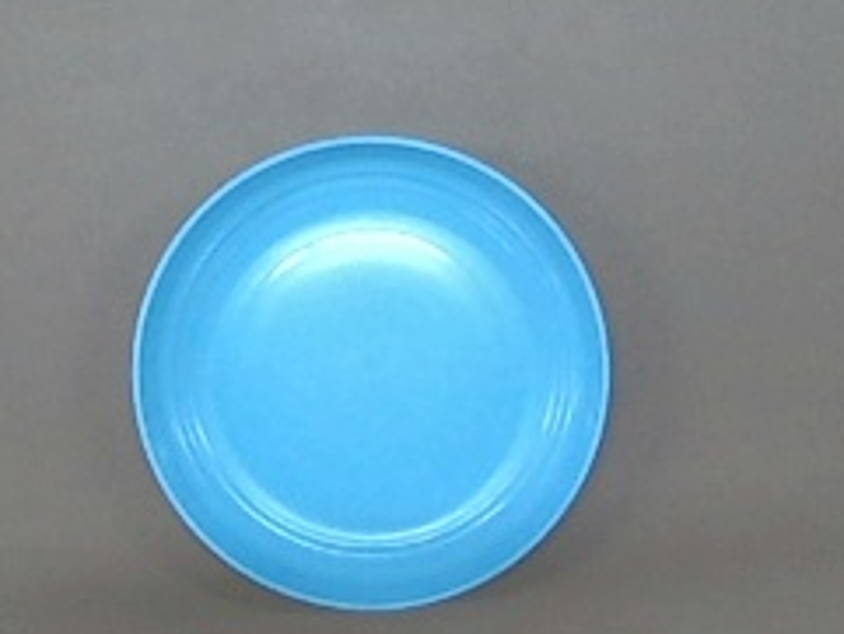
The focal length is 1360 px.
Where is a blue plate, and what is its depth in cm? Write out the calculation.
Location: (372, 362)
Edges: (134, 373), (607, 373)
Size in pixels = 607 - 134 = 473 px
True size ~ 19.7 cm
Distance from the camera = focal length * true size / size in pixels = 1360 * 19.7 / 473 = 56.6 cm
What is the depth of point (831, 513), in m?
0.585
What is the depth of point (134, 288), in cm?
59.1
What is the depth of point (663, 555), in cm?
59.0
